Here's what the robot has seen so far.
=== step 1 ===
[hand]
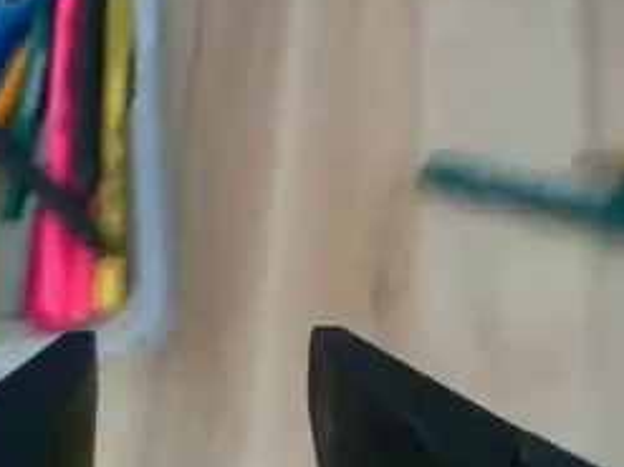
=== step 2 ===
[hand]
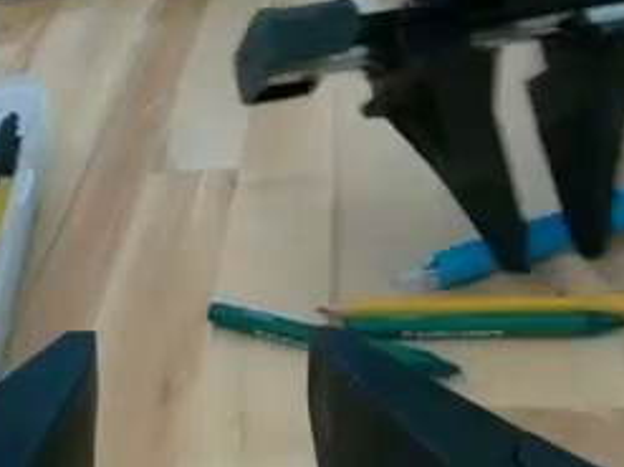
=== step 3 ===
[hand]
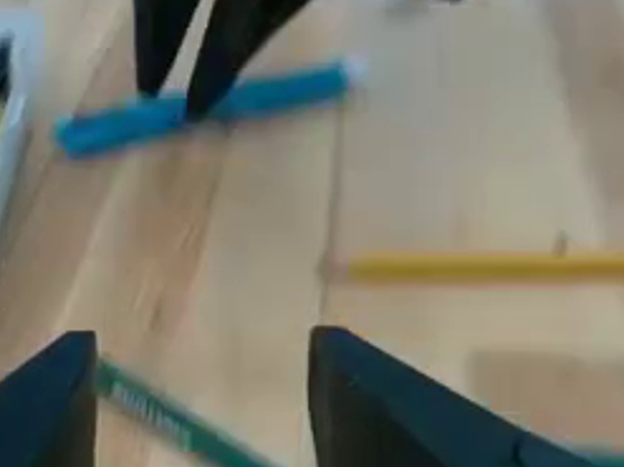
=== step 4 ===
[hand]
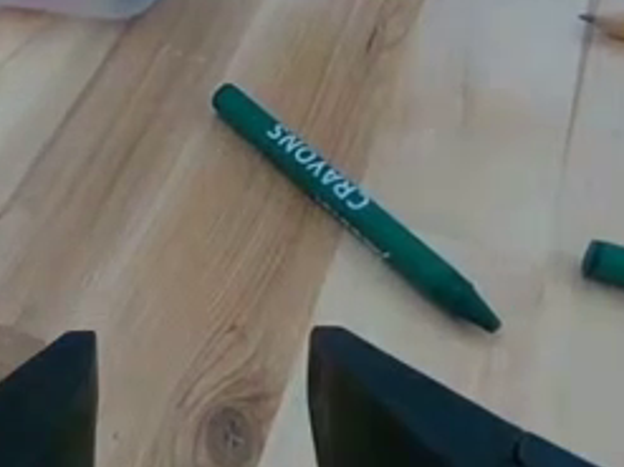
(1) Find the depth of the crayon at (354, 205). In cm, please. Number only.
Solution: 19.3
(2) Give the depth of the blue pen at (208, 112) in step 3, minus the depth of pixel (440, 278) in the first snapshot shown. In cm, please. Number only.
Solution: 10.7
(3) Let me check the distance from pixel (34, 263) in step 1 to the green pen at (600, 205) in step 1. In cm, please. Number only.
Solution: 16.7
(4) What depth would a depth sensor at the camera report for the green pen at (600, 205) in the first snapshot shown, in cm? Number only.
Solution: 23.3
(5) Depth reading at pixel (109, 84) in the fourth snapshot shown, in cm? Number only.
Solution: 21.7
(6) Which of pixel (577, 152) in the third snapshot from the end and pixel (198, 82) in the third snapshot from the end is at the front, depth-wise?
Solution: pixel (577, 152) in the third snapshot from the end
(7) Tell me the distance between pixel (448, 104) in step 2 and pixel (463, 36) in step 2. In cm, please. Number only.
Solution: 2.2
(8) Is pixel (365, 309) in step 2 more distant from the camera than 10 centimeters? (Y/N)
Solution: Y.
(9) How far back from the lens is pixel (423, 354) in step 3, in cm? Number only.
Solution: 26.1
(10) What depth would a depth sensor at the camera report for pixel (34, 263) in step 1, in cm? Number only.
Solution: 25.8
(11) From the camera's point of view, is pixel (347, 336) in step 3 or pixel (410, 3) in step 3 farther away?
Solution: pixel (410, 3) in step 3
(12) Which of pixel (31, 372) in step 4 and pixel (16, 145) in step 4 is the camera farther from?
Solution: pixel (16, 145) in step 4
